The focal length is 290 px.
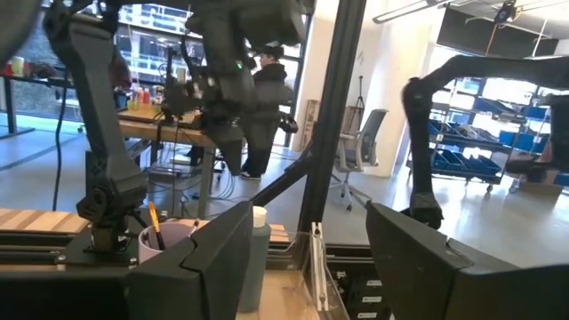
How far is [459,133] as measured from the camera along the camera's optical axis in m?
4.70

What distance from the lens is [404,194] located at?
3.99 m

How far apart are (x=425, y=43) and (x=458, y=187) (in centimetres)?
235.1

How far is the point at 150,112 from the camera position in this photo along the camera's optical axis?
1911 mm

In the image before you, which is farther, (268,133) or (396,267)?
(268,133)

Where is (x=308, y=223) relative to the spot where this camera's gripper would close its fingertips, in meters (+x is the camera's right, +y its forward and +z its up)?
(0.032, 0.445, -0.098)

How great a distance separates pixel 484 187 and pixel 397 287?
5618 mm

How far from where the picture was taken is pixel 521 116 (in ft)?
15.65

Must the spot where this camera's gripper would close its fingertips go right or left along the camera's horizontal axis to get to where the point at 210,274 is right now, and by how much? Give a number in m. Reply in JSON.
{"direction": "left", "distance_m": 0.027}

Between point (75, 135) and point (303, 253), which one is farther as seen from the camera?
point (75, 135)

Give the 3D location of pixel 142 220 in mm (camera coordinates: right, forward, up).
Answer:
(-276, 551, -110)

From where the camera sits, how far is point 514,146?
4.84 metres

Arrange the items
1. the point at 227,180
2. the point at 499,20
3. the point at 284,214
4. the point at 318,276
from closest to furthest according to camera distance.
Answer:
the point at 318,276 < the point at 284,214 < the point at 227,180 < the point at 499,20

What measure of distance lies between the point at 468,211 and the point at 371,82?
87.35 inches

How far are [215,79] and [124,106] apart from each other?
205.5 cm

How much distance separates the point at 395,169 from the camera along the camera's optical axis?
4.67 m

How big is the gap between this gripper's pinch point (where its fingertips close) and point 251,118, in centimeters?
24.2

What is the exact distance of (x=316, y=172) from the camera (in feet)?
1.73

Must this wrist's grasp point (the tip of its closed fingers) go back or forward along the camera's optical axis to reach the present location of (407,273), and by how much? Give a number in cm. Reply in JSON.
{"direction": "back", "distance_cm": 3.0}

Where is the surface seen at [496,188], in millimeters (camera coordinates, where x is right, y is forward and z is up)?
(3574, 4849, -430)

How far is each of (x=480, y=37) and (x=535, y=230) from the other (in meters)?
3.11

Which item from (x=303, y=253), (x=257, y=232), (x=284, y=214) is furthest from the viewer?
(x=284, y=214)

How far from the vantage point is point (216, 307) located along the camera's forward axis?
67 millimetres

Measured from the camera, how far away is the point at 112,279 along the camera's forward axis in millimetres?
35

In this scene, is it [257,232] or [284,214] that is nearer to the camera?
[257,232]

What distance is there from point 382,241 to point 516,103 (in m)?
6.08

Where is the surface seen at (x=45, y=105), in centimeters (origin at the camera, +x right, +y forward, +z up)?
(-316.2, 374.5, 75.5)
